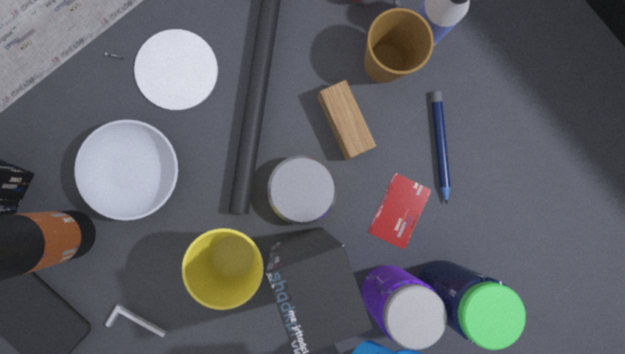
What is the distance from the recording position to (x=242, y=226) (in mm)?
549

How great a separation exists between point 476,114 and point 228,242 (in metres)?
0.365

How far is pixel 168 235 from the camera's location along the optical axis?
1.778 ft

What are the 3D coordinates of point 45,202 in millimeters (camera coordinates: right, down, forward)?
(-330, 31, 533)

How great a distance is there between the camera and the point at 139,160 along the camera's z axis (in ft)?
1.770

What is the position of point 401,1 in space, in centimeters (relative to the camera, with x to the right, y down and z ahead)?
(11.9, -23.4, 57.6)

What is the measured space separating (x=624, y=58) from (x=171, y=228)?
2.135 feet

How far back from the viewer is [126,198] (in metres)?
0.535

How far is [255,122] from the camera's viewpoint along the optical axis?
531 millimetres

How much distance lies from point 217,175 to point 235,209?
5.7 cm

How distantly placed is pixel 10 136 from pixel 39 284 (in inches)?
7.32

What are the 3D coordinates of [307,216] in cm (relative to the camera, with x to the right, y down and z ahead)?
(-0.6, 4.8, 52.0)

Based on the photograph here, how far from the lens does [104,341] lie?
1.742 feet

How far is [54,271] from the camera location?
53.1 centimetres

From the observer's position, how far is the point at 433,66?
22.64 inches

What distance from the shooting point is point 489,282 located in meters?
0.431

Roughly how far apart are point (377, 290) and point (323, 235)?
0.297 feet

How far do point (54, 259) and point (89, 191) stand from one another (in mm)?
96
